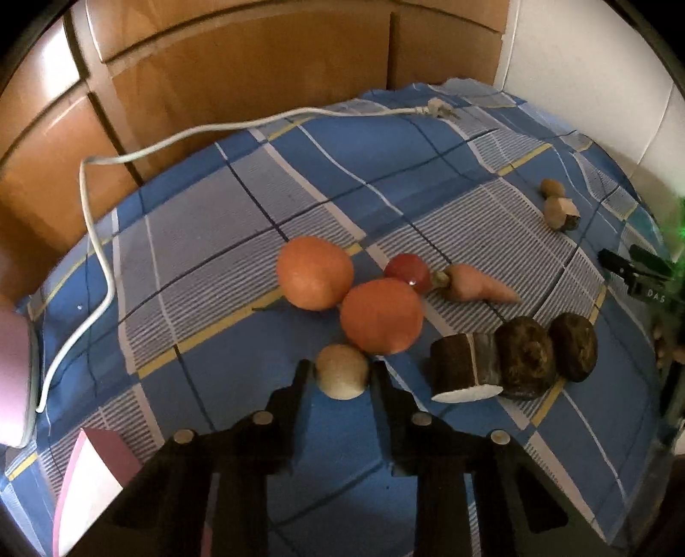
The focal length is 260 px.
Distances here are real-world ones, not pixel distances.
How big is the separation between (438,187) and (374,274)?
0.356ft

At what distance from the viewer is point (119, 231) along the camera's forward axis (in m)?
0.181

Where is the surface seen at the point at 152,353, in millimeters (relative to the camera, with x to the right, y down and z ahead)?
(-116, 34, 130)

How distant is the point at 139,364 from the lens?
12.6cm

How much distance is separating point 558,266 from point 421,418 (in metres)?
0.186

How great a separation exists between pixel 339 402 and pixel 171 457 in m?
0.084

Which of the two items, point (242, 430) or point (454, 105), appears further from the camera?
point (454, 105)

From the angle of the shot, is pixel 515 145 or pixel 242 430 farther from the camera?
pixel 515 145

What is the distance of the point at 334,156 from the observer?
212mm

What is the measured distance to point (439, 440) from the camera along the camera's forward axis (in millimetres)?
68

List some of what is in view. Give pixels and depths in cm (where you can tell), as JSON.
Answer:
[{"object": "blue checked cloth", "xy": [240, 240], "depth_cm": 17.0}, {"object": "pink-and-white box", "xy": [92, 484]}, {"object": "carrot", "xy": [475, 288], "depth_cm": 13.6}, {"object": "small red fruit", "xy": [408, 272], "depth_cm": 13.6}, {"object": "small pale round fruit", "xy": [343, 372], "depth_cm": 11.1}]

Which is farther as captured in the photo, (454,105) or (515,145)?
(454,105)

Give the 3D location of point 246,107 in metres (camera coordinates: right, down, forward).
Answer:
(-0.112, -0.228, 0.238)

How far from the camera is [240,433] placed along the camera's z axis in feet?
0.232

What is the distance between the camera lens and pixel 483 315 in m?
0.144

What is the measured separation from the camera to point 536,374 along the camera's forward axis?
0.333 feet

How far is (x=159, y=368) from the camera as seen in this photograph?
12.6 centimetres

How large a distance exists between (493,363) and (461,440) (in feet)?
0.146
